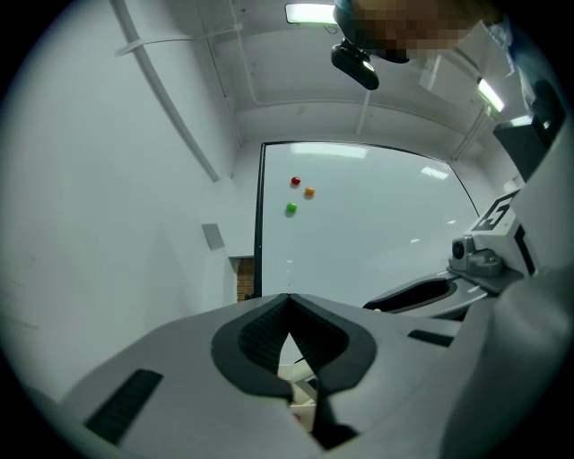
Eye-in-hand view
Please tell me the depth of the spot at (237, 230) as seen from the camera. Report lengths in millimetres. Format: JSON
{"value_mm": 1077}
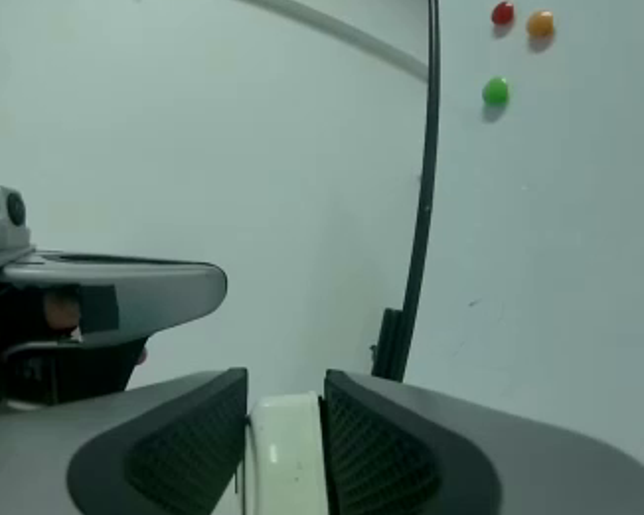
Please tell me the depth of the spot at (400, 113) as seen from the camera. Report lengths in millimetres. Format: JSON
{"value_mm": 1040}
